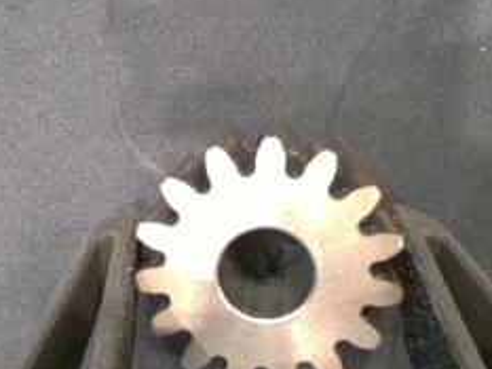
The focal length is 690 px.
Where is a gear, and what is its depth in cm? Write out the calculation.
Pixel: (262, 222)
Edges: (163, 264), (374, 264)
Span in pixels = 374 − 163 = 211 px
Real span ≈ 3.4 cm
Depth = focal length × real span ÷ span in pixels = 690 × 3.4 ÷ 211 = 11.1 cm
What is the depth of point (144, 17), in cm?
12.0
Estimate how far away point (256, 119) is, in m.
0.122
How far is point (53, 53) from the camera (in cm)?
12.4
